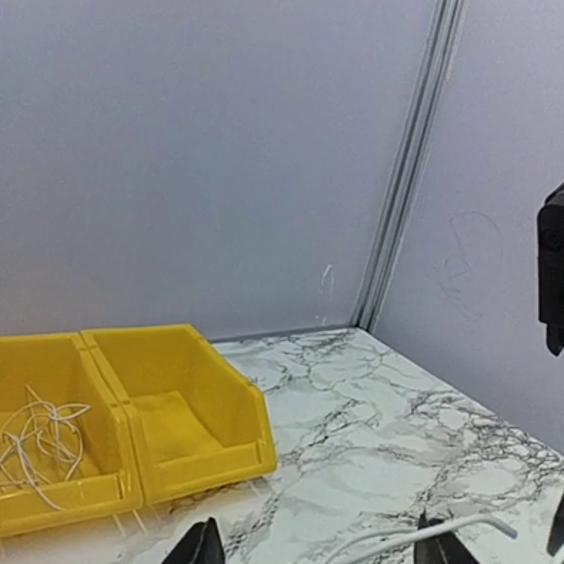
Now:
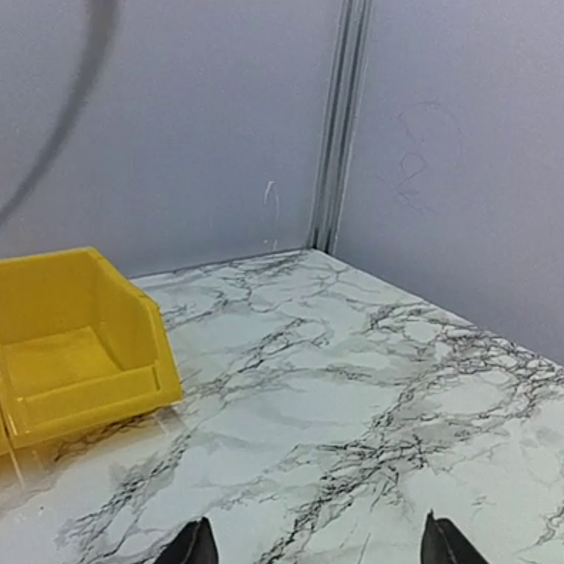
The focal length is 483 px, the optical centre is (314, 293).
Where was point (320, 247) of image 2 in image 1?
[363, 326]
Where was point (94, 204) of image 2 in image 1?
[179, 275]
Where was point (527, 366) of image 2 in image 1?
[537, 455]
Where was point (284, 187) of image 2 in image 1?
[340, 271]
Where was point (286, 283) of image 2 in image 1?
[338, 363]
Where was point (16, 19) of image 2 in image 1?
[131, 100]
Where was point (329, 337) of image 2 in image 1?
[378, 419]
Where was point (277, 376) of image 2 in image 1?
[341, 452]
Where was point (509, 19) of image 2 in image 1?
[558, 150]
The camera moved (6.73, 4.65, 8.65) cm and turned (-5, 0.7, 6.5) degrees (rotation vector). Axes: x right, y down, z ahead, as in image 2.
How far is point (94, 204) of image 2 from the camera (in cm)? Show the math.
Match in image 1: (179, 275)
Lens distortion: too large to triangulate
Depth ≈ 50.8 cm
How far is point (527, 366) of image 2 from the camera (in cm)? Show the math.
Match in image 1: (537, 455)
Lens distortion: too large to triangulate
Depth ≈ 46.9 cm
